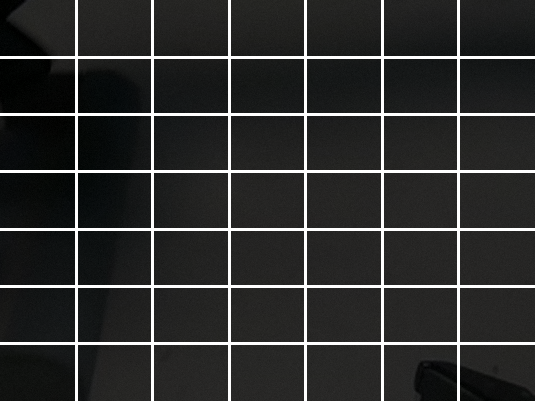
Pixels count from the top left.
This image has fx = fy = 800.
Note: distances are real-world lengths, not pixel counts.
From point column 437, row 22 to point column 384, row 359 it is 22.2 centimetres.
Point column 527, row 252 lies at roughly 26.7 centimetres from the camera.
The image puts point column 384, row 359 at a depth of 22.5 centimetres.
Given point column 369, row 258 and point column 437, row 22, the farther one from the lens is point column 437, row 22.
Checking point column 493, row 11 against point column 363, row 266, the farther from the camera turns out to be point column 493, row 11.
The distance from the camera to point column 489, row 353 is 23.0 centimetres.
